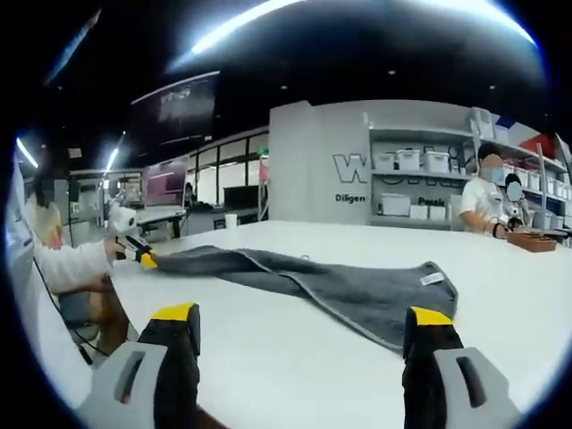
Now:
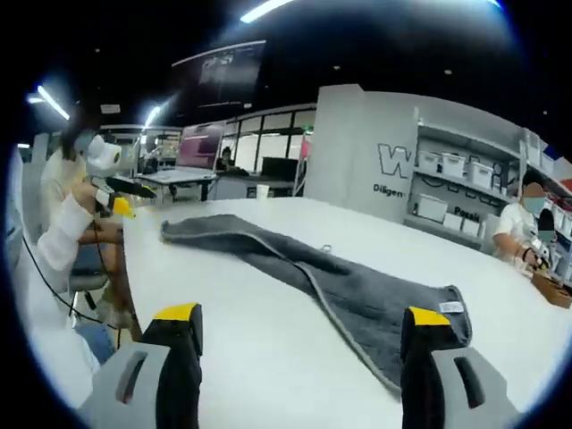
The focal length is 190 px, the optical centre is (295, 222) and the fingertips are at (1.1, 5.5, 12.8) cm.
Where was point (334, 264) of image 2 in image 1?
[316, 267]
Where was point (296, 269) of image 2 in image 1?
[283, 278]
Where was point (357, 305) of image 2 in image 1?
[344, 295]
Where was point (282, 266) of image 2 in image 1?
[269, 279]
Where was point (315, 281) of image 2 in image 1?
[303, 284]
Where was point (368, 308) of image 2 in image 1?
[355, 296]
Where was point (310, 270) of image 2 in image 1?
[296, 276]
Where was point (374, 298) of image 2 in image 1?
[358, 288]
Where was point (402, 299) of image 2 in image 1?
[385, 283]
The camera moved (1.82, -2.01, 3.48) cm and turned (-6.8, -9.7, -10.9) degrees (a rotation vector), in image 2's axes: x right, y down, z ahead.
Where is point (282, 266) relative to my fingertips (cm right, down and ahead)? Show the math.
In image 1: (269, 279)
Lens distortion: small
With the camera's turn undone = (269, 279) rotated by (6.8, 9.7, 10.9) degrees = (294, 252)
Shift in y = 252 − 266 = -14 px
Pixels from centre = 252 − 222 = 30 px
Depth = (focal length × move down − pixels from centre × move ahead) ÷ shift = (190 × (-2.01) − 30 × 3.48) ÷ (-14) = (-381.9 − 104.4) ÷ (-14) = -486.3 ÷ (-14) = 34.7 cm
Right of the camera ≈ -2.4 cm
Down from the camera ≈ 8.3 cm
From the fingertips = (right, down, depth) − fingertips = (-2.4, 8.3, 34.7) − (1.1, 5.5, 12.8) = (-3.5, 2.8, 21.9) cm
Between the fingers? no
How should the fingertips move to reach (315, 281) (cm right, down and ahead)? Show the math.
In image 1: (303, 284)
Lens distortion: small
With the camera's turn undone = (303, 284) rotated by (6.8, 9.7, 10.9) degrees = (325, 264)
Shift in y = 264 − 281 = -17 px
Pixels from centre = 264 − 222 = 42 px
Depth = (focal length × move down − pixels from centre × move ahead) ÷ shift = (190 × (-2.01) − 42 × 3.48) ÷ (-17) = (-381.9 − 146.16) ÷ (-17) = -528.06 ÷ (-17) = 31.1 cm
Right of the camera ≈ 3.4 cm
Down from the camera ≈ 10.1 cm
From the fingertips = (right, down, depth) − fingertips = (3.4, 10.1, 31.1) − (1.1, 5.5, 12.8) = (2.3, 4.6, 18.3) cm
Between the fingers? no
